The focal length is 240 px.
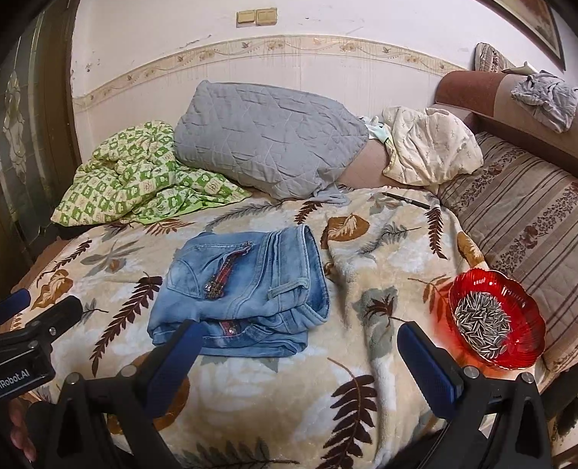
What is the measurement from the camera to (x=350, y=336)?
0.274m

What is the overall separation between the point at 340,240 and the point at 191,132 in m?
0.574

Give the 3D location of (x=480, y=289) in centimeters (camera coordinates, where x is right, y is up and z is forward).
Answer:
(33.2, -8.9, 29.7)

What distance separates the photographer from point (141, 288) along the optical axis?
1.166ft

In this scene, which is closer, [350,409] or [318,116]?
[350,409]

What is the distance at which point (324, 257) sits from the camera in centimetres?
42.4

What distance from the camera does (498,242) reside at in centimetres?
36.6

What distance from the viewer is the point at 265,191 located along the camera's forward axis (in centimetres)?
64.9

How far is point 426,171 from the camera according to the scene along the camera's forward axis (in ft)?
2.125

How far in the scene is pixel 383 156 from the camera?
706 millimetres

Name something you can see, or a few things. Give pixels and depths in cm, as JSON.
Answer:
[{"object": "crumpled green-checked quilt", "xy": [141, 174], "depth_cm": 55.9}, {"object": "quilted grey pillow", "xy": [267, 143], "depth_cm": 60.2}, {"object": "slim dark pen", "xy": [407, 200], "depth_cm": 62.6}]

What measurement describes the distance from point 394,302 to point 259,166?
0.459 metres

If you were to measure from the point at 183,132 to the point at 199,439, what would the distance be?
0.793m

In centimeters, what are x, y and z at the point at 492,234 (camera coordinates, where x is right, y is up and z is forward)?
(46.9, 1.0, 39.0)

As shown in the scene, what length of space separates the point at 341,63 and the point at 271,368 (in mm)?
1058

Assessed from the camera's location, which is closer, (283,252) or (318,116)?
(283,252)

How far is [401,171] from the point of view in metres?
0.684

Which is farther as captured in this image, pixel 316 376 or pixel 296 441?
pixel 316 376
